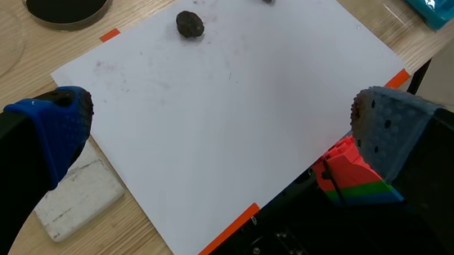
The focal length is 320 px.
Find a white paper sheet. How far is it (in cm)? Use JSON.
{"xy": [241, 91], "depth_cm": 31.0}
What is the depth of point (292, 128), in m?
0.30
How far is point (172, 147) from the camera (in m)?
0.28
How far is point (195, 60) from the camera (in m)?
0.32
